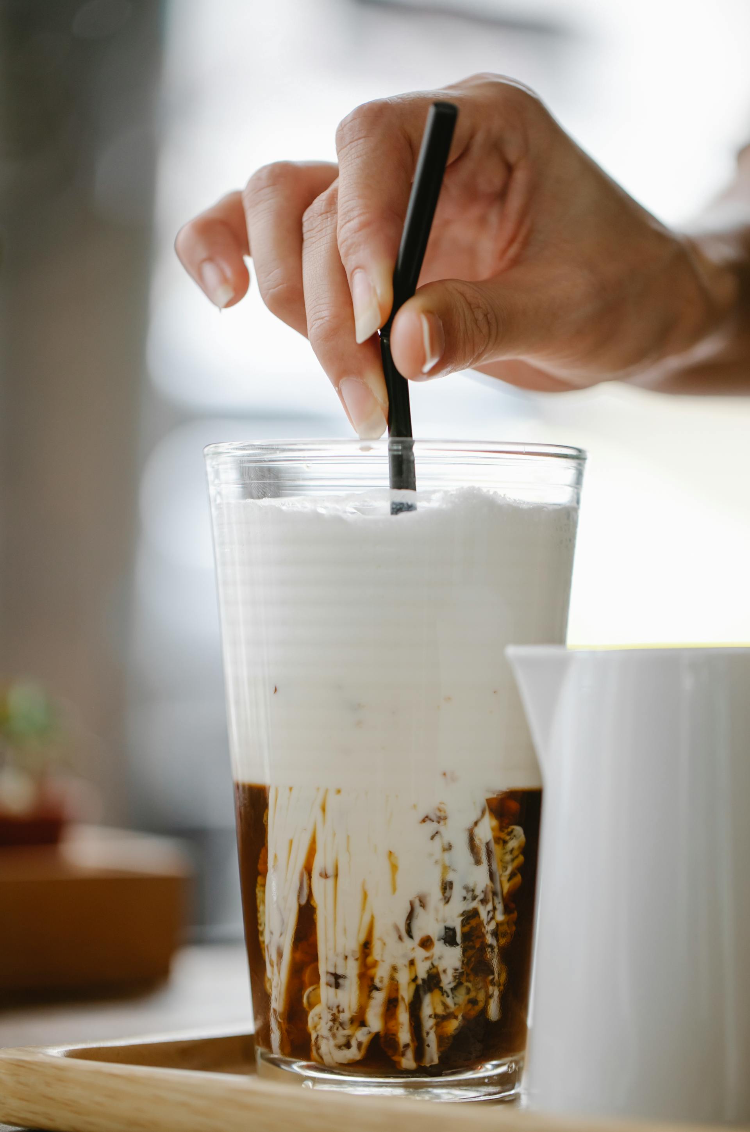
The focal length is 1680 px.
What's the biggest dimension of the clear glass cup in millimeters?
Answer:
Around 145 millimetres long.
